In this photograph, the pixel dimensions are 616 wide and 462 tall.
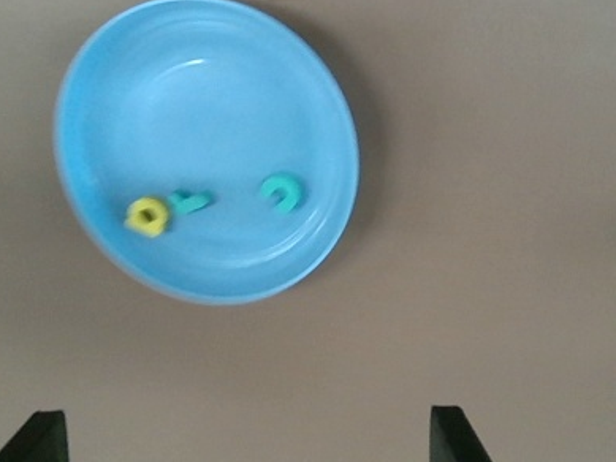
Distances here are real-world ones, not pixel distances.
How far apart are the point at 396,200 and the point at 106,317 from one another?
24.0 centimetres

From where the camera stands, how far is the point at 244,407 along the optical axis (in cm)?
47.3

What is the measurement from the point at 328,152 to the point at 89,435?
12.96 inches

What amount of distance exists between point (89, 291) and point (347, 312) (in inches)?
7.72

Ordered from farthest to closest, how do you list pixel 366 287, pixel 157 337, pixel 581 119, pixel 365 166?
pixel 157 337 → pixel 366 287 → pixel 365 166 → pixel 581 119

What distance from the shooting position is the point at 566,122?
34.6 centimetres

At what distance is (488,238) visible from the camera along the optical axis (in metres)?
0.38

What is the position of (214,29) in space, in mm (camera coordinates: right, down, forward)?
(-56, -120, 357)

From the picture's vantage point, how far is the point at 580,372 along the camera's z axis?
0.40 metres

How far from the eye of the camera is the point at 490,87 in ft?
1.14

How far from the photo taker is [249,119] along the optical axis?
1.243 ft

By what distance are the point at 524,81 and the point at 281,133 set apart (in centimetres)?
14.5

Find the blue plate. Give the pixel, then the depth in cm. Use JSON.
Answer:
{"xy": [208, 105], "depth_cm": 38.1}

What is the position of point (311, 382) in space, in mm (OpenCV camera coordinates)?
(2, 108, 451)

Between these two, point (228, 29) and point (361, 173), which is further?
point (361, 173)

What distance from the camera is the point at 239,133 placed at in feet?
1.26

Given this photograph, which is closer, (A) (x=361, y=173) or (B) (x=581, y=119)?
(B) (x=581, y=119)

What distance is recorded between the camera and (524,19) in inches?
12.96
